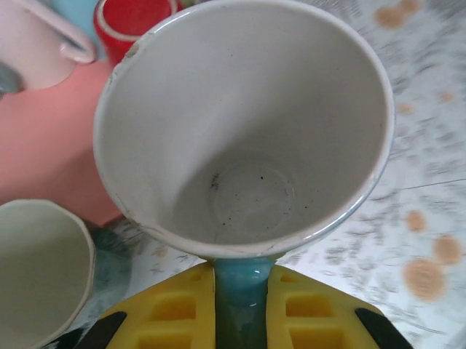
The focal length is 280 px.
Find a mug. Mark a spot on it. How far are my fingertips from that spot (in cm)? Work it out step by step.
Where the fingertips would meet: at (240, 278), depth ~ 9.4 cm
Mug: at (247, 123), depth ~ 13.4 cm
Ahead = object depth - fingertip depth = 13.4 - 9.4 = 4.0 cm
Right of the fingertips ~ 0.4 cm
Down from the fingertips ~ -5.8 cm
Distance = sqrt(ahead**2 + right**2 + down**2) = sqrt(4.0**2 + 0.4**2 + (-5.8)**2) = 7.1 cm
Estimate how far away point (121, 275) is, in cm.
23.2
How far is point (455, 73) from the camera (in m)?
0.350
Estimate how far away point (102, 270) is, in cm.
17.8
